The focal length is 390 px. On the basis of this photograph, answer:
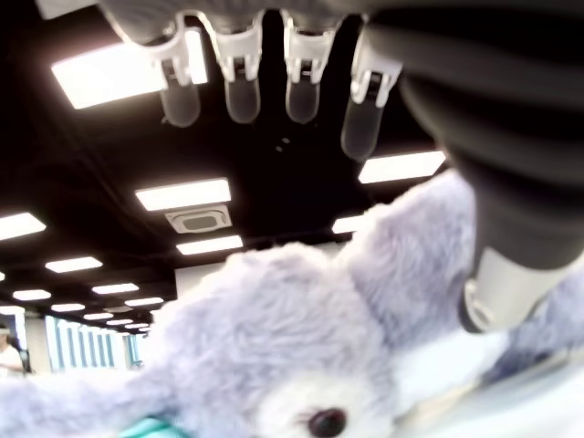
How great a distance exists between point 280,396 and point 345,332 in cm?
3.1

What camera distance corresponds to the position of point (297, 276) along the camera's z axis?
0.125 m

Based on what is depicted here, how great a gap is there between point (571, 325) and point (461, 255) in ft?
0.275

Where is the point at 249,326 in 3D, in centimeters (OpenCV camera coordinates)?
(-1.3, 3.3, 11.7)

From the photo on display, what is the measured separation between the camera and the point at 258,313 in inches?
4.67

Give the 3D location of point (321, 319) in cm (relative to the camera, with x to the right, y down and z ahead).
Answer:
(1.0, 3.1, 11.8)

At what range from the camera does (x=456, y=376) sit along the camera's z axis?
0.153 meters

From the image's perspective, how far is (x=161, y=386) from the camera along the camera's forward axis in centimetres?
12.5

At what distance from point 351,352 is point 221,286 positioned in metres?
0.049

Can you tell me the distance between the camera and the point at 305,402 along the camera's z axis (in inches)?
4.60

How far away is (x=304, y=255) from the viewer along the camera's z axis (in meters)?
0.135

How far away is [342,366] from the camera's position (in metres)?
0.120

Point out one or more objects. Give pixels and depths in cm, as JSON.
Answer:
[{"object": "doll", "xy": [301, 366], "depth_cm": 11.6}]

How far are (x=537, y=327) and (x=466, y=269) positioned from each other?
62 millimetres

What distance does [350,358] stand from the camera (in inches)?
4.76
